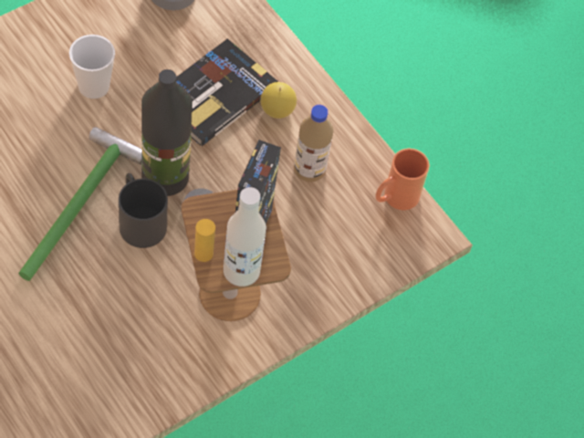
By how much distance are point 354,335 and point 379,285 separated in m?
0.792

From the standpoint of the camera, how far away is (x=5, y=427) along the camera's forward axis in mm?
2471

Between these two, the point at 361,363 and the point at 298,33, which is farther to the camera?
the point at 298,33

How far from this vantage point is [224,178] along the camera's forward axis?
275.7 centimetres

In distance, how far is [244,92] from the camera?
2837 mm

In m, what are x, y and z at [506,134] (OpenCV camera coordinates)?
(0.545, -0.214, 3.775)

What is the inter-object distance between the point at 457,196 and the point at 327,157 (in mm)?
1007

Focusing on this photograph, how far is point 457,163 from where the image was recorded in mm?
3716

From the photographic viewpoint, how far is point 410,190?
8.841 ft

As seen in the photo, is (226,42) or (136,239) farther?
(226,42)

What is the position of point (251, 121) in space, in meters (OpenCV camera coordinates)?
(-0.077, -0.185, 2.827)

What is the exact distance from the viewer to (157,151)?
8.534ft

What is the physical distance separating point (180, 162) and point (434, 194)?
3.798 feet

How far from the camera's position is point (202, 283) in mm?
2413

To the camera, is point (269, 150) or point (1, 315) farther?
point (1, 315)

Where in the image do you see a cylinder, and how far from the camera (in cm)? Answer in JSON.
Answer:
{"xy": [204, 240], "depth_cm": 237.3}

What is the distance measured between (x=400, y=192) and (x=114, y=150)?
0.530m

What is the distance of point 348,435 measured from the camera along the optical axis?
3.318 m
